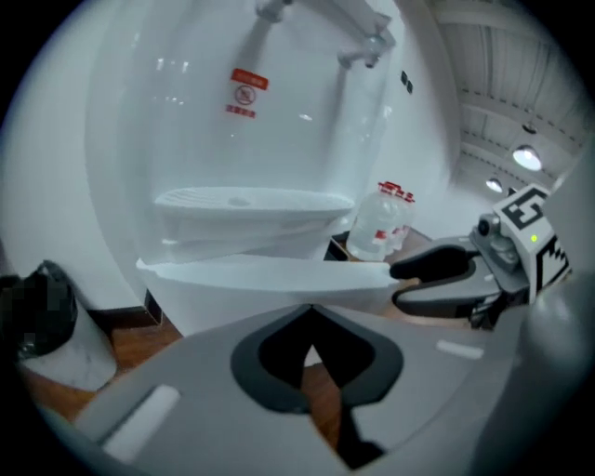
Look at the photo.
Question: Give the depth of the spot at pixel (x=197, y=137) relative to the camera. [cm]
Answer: 8.4 centimeters

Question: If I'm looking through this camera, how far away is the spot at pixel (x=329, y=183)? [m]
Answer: 0.196 meters

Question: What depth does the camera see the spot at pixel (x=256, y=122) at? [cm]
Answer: 10.6 centimeters

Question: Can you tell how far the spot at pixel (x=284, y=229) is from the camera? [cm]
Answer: 13.1 centimeters

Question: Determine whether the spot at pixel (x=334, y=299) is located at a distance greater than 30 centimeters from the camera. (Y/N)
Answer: N

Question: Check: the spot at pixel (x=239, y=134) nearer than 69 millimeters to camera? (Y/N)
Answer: N

